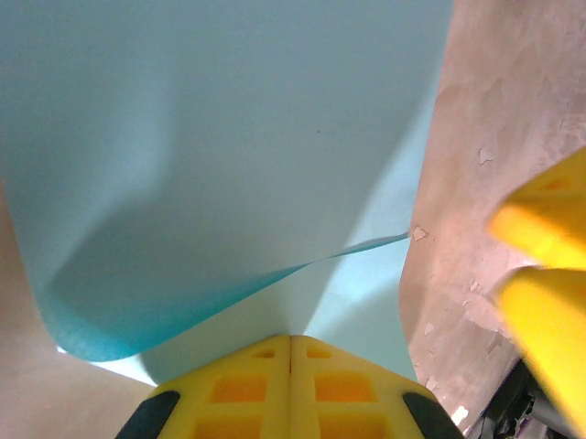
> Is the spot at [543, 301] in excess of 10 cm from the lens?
No.
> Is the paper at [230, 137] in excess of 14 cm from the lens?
No.
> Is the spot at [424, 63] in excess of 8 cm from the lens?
Yes.
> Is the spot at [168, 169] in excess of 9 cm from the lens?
No.
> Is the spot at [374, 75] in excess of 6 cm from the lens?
Yes.
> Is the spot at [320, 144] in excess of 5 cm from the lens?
Yes.
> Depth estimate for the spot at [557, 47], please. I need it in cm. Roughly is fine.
Somewhere near 18 cm.
